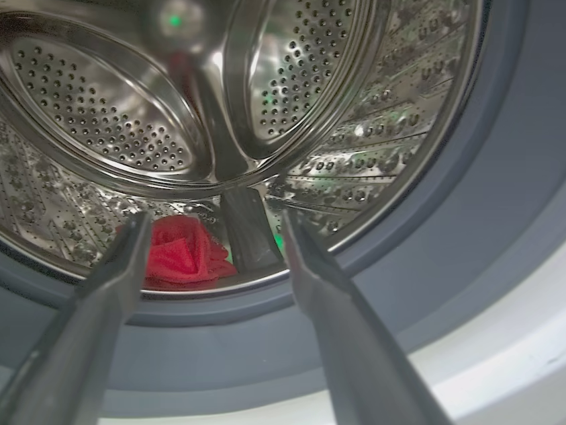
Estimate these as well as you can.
> How far into the scene is the red clothes at [185, 252], counting from the camera? In mm, please.
About 283 mm.
> Next, the distance between the spot at pixel [507, 376] and the red clothes at [185, 252]. In mm, please.
About 248 mm.
> How far would I have to move to get from the spot at pixel [219, 378] to the spot at pixel [260, 367] in a straight line? In mm, please.
About 26 mm.
> What's the range from the camera to the spot at pixel [524, 387]? In mm, please.
About 241 mm.
> Of the spot at pixel [511, 231] and the spot at pixel [534, 312], is the latter farther from the camera? Return a boolean.
True
> Which sits further from the lens, the spot at pixel [507, 376] or the spot at pixel [219, 378]?
The spot at pixel [507, 376].
> Say the depth of the spot at pixel [260, 367]. In mm, please.
About 213 mm.
